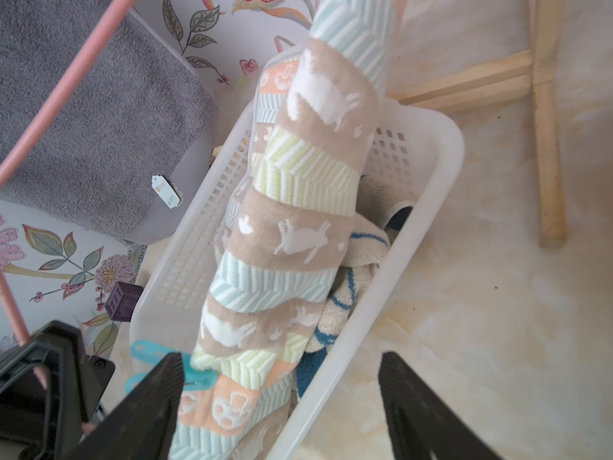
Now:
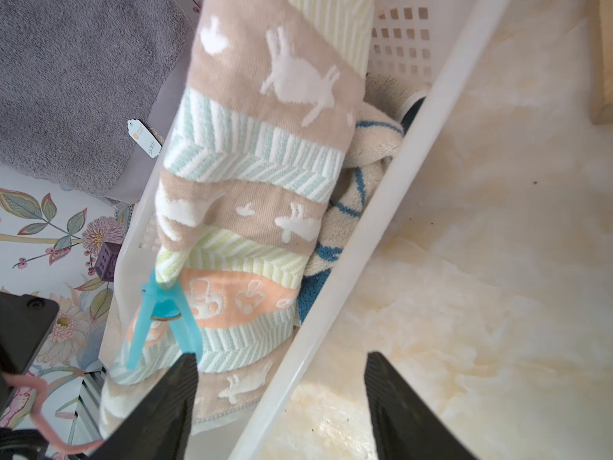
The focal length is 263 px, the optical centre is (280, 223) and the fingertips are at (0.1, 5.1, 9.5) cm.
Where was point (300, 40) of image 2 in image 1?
[300, 220]
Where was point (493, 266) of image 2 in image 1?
[463, 356]
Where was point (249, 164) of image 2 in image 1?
[270, 297]
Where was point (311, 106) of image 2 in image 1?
[310, 249]
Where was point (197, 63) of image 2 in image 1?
[234, 237]
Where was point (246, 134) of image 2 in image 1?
[264, 279]
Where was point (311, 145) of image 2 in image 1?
[312, 272]
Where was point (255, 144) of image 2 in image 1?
[273, 284]
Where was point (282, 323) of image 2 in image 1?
[281, 390]
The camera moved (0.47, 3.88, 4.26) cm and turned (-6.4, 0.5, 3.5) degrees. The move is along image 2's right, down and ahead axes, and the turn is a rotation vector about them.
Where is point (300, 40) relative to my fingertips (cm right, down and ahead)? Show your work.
Same point in image 1: (300, 220)
Lens distortion: small, but non-square pixels can throw off triangulation
Depth: about 9.8 cm
Right of the camera: about 0.7 cm
Down from the camera: about -6.4 cm
Offset = (right, down, depth) - fingertips = (0.7, -6.4, 9.8) - (0.1, 5.1, 9.5) = (0.6, -11.5, 0.3) cm
Between the fingers? no
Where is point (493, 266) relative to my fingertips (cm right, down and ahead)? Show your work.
Same point in image 1: (463, 356)
Lens distortion: small, but non-square pixels can throw off triangulation
Depth: about 17.8 cm
Right of the camera = (x - centre x) * depth / focal length = (493 - 280) * 17.8 / 263 = 14.4 cm
Down from the camera = (y - centre y) * depth / focal length = (266 - 223) * 17.8 / 263 = 2.9 cm
Offset = (right, down, depth) - fingertips = (14.4, 2.9, 17.8) - (0.1, 5.1, 9.5) = (14.3, -2.2, 8.3) cm
Between the fingers? no
